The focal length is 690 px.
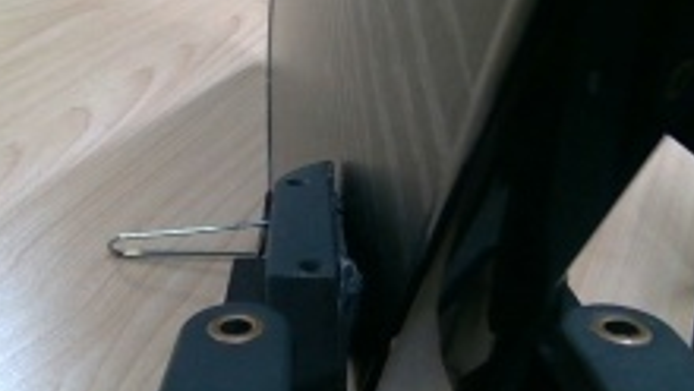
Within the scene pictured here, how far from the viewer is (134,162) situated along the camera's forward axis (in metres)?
0.33

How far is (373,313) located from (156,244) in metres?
0.24

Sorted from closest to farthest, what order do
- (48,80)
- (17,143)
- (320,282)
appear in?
(320,282) → (17,143) → (48,80)

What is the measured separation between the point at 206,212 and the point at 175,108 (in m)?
0.07

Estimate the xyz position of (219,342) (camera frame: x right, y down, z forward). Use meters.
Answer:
(-0.014, 0.016, 0.074)

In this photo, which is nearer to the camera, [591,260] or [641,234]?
[591,260]

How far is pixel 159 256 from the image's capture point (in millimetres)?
305

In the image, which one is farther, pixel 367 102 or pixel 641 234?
pixel 641 234

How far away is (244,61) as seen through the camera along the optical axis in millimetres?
408

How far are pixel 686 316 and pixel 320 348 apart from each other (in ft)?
1.44

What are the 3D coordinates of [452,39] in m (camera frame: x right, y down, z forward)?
(0.010, -0.014, 0.064)

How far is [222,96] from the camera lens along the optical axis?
1.258 feet

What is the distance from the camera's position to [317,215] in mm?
99

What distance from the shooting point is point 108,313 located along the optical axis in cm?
27.8

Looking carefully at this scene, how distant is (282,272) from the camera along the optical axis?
0.09 m

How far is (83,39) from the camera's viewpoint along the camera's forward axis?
14.27 inches

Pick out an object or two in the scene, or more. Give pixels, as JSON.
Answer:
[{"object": "small wire clip", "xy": [184, 244]}]

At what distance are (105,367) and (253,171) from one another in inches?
5.24
